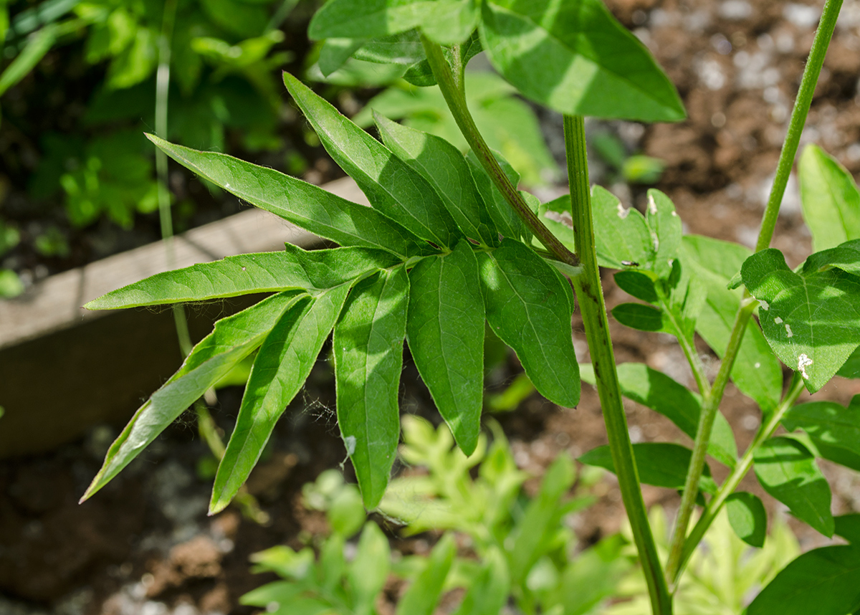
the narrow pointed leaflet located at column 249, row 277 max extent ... 8 cm.
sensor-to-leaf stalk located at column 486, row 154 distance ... 23 cm.
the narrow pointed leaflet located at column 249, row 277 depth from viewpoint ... 24 cm.
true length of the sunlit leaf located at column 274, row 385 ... 7 cm.
